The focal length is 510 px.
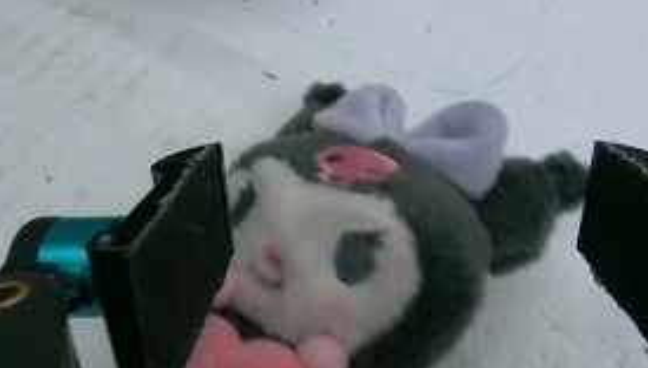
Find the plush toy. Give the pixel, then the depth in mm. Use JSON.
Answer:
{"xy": [361, 274], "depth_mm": 98}

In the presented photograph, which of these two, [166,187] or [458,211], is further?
[458,211]

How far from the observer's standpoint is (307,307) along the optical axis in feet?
0.319

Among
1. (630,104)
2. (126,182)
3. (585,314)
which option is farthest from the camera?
(630,104)

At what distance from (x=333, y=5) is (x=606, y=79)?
0.115 meters

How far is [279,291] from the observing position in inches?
3.90

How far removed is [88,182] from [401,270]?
0.113m

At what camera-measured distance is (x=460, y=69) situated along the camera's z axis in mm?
197

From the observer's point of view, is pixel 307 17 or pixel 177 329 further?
pixel 307 17

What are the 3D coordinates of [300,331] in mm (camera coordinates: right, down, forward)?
(-4, 28, 97)

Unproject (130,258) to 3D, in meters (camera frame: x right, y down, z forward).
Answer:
(-0.025, 0.010, 0.068)

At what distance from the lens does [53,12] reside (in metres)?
0.211

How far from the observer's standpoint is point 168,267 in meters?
0.077

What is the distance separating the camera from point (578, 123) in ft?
0.599

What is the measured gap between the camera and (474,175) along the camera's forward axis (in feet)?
0.386

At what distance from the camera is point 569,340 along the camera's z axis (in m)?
0.140

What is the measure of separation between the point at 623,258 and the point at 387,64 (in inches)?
5.02

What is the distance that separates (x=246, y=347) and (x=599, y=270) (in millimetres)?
70
